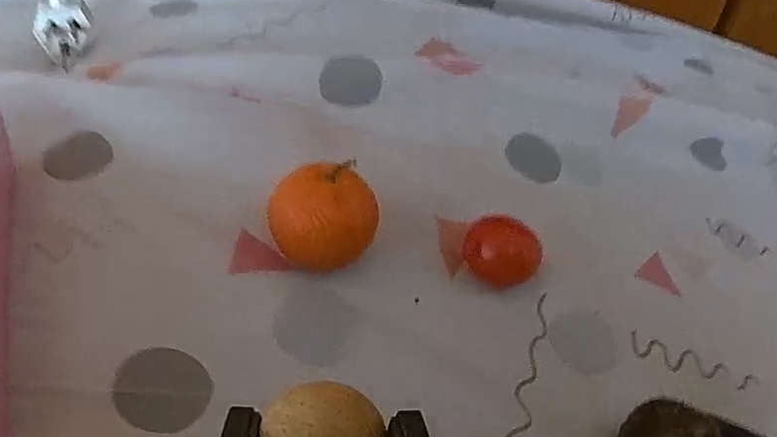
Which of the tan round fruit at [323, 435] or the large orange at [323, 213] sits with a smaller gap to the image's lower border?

the tan round fruit

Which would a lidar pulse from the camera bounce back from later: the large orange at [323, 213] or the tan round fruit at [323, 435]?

the large orange

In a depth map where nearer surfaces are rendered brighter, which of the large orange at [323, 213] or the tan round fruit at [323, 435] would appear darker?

the large orange

